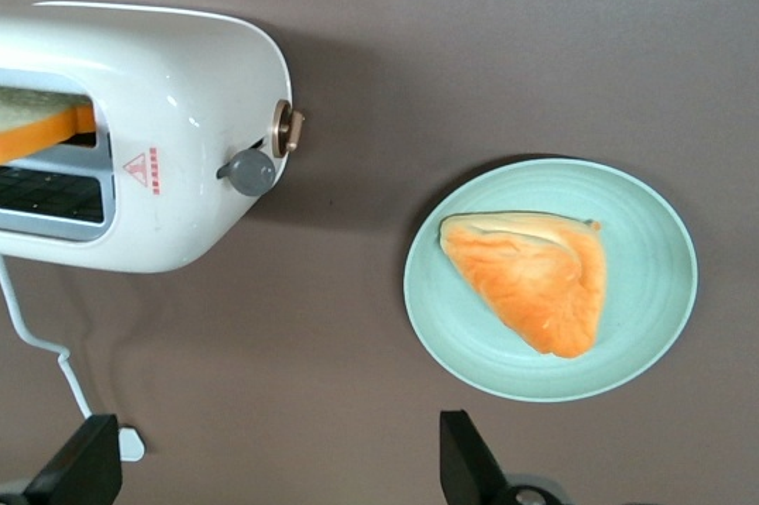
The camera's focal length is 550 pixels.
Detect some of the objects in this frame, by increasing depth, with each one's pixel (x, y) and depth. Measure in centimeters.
- bread slice: [543, 275]; 36.7 cm
- light green plate: [653, 270]; 38.8 cm

